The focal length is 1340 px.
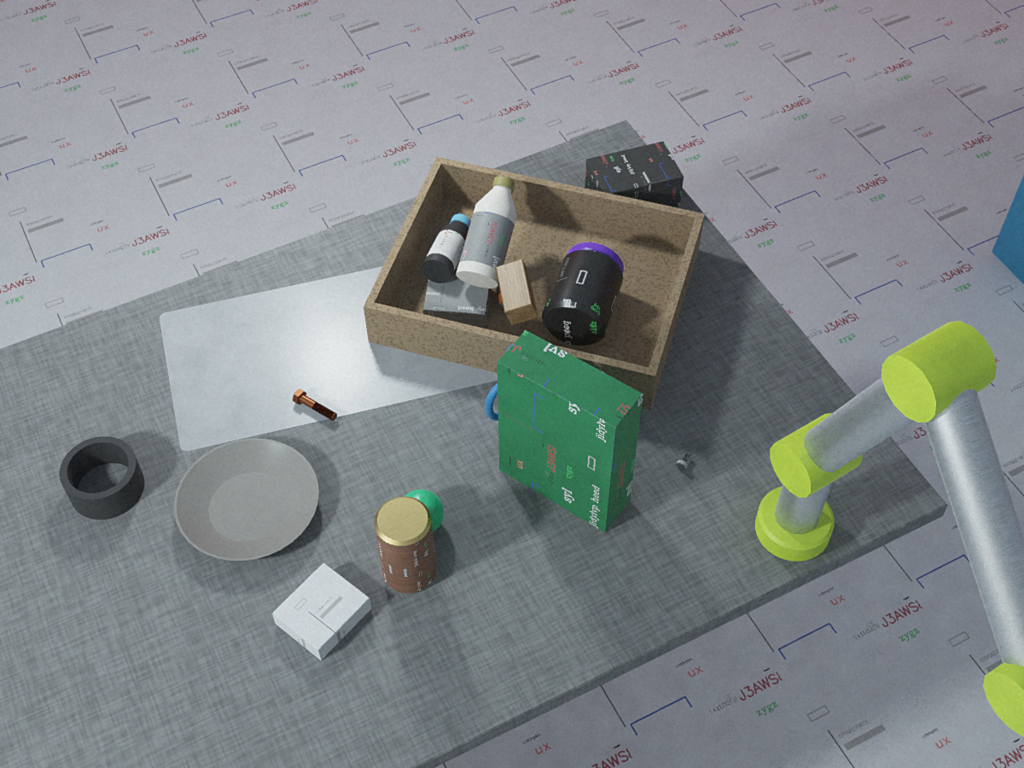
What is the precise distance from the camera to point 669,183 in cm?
195.4

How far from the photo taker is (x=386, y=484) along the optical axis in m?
1.709

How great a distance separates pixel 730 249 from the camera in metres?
1.949

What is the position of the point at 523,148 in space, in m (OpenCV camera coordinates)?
(0.026, -0.537, 3.047)

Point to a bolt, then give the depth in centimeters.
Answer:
(313, 404), 176.7 centimeters

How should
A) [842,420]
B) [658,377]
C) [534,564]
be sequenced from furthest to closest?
[658,377] → [534,564] → [842,420]

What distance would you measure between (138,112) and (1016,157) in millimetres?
2017

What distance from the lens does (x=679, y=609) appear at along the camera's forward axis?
160.1 cm

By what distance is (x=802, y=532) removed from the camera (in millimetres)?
1617

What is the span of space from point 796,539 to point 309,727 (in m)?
0.616

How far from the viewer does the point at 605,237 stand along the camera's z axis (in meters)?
1.960

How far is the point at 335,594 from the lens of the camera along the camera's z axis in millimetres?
1584

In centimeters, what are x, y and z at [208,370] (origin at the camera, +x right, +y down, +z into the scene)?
(-41.2, -1.8, 182.0)

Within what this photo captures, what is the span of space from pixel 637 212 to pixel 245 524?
704 mm

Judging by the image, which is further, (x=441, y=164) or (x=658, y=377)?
(x=441, y=164)

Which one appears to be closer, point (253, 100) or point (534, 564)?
point (534, 564)

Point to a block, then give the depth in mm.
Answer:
(516, 292), 1788 mm

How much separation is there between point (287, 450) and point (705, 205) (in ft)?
4.898

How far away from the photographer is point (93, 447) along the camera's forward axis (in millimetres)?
1697
